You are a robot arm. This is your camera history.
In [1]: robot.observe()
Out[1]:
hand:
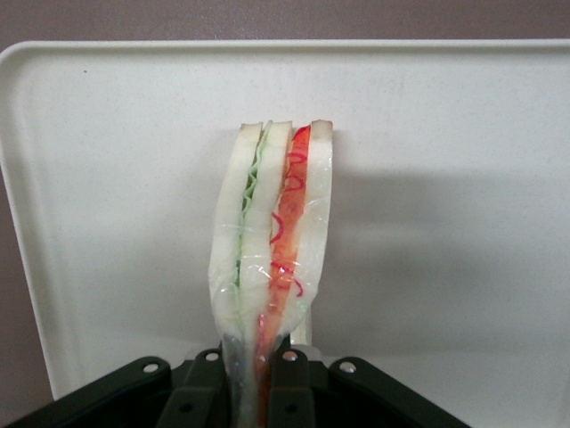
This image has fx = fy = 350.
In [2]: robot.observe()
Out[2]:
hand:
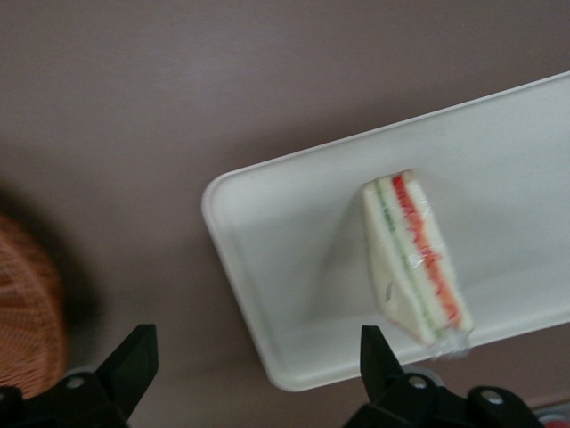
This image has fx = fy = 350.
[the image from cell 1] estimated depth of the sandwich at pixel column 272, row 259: 0.133 m
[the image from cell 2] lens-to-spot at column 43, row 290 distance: 0.291 m
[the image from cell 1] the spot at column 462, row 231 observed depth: 0.211 m
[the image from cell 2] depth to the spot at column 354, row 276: 0.359 m
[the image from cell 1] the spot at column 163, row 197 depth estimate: 0.217 m
